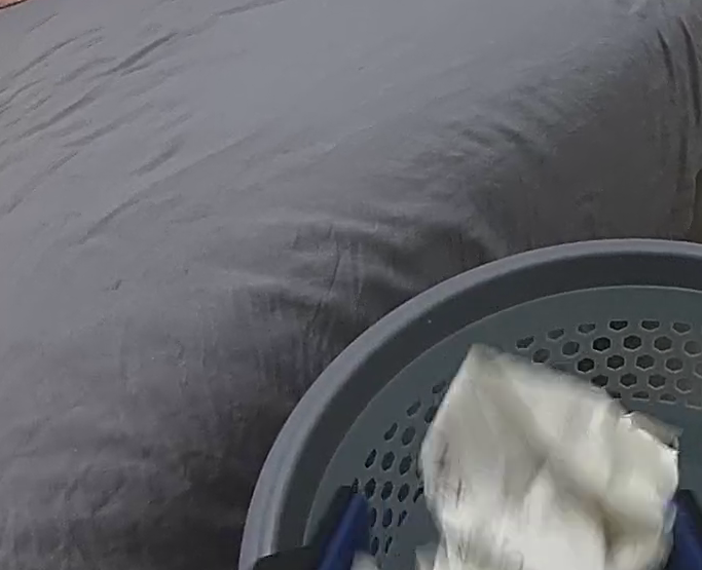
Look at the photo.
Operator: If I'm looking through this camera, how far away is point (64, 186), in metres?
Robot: 0.380 metres.
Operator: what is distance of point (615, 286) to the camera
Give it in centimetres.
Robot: 25.6 centimetres.
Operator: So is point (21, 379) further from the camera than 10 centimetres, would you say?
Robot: Yes.
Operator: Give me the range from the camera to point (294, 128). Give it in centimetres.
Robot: 37.2 centimetres.
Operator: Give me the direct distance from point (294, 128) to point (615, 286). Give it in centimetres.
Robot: 21.1 centimetres.
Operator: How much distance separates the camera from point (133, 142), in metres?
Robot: 0.403 metres.
